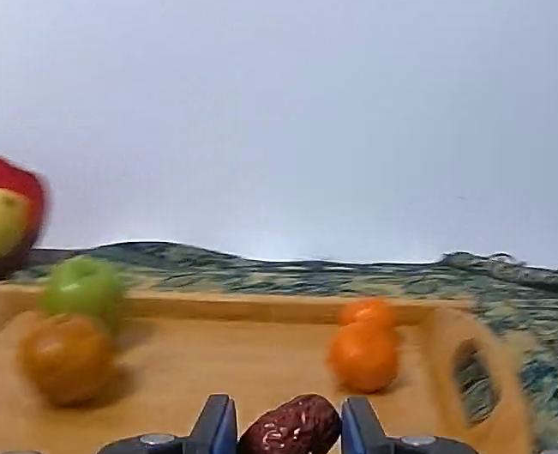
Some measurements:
(1) Distance of pixel (108, 382) from the lens? Reply in plain English.
Solution: The scene depth at pixel (108, 382) is 0.364 metres.
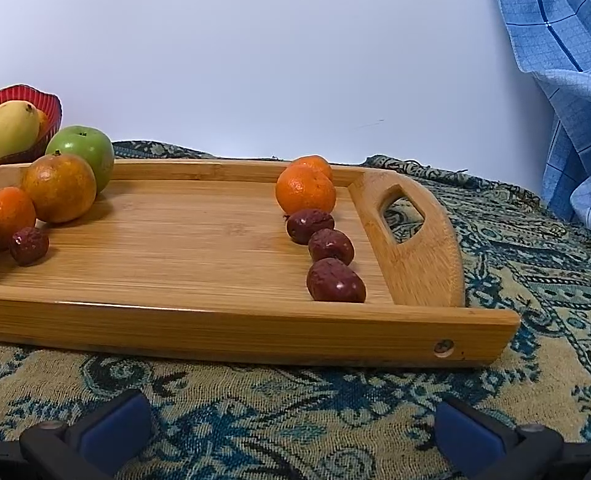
(2) Distance of pixel (416, 388) from the lens? Reply in plain English.
Solution: The scene depth at pixel (416, 388) is 0.169 metres.
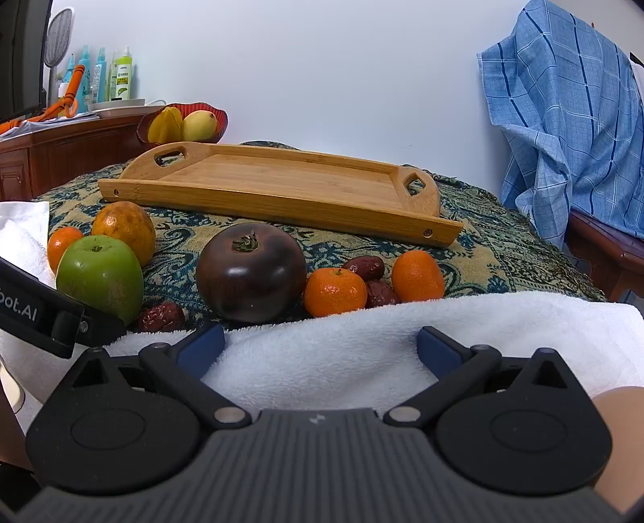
(3) Distance of pixel (119, 180) from the lens? Reply in plain English.
Solution: The scene depth at pixel (119, 180) is 0.269 metres.
